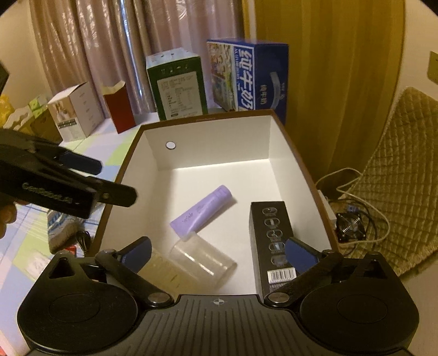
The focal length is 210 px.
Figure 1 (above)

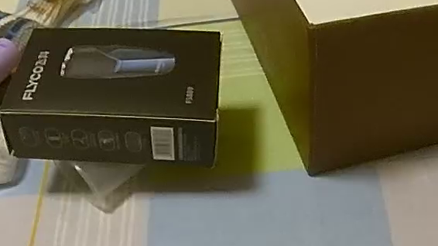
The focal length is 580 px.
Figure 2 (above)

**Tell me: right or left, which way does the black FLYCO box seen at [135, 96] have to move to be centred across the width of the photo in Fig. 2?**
Right.

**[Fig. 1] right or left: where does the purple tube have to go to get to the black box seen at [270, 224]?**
Right.

